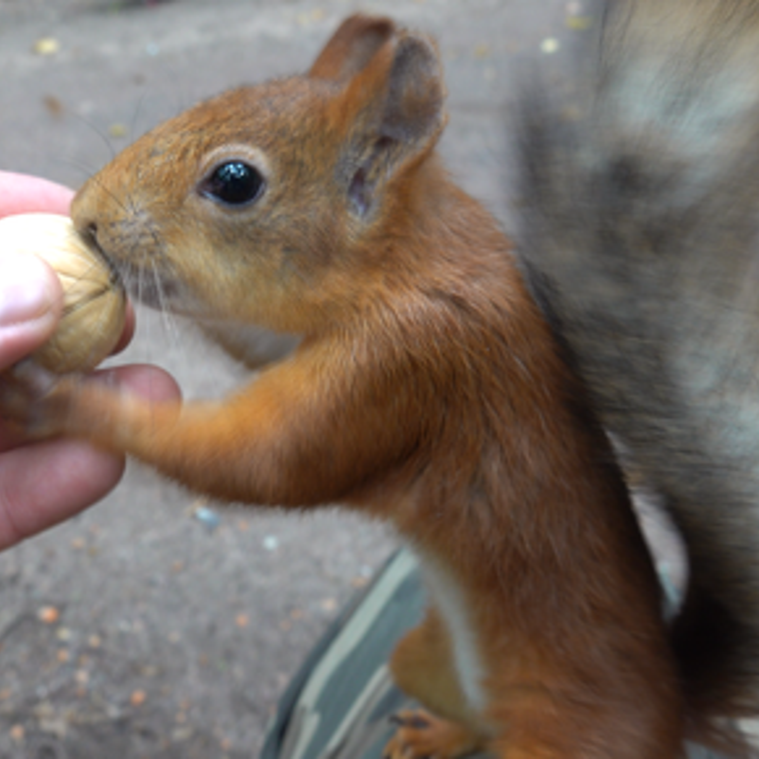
<question>Where along the depth axis is the surface at [412, 268], counting from the camera? Answer in cm. Return JSON.</question>
<answer>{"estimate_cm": 23.0}</answer>
<question>How far apart are the brown nut at [77, 281] and the surface at [310, 422] in real space, point to point? Answer in cm. Return JSON.</question>
<answer>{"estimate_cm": 4.9}</answer>
<question>How much is the distance from the surface at [299, 218] to the surface at [412, 268]? Answer in cm. Return JSON.</question>
<answer>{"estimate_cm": 2.3}</answer>
<question>depth from camera for the brown nut
Answer in cm. Return JSON.</question>
<answer>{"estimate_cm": 22.2}</answer>
<question>Estimate depth: the surface at [310, 422]. Answer in cm. Return JSON.</question>
<answer>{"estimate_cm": 22.3}</answer>
<question>If I'm looking through this camera, how far away is the surface at [401, 95]? Answer in cm. Return JSON.</question>
<answer>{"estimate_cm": 22.2}</answer>
<question>is the surface at [299, 218] further away than 30 centimetres from cam
Return JSON.</question>
<answer>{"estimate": false}</answer>
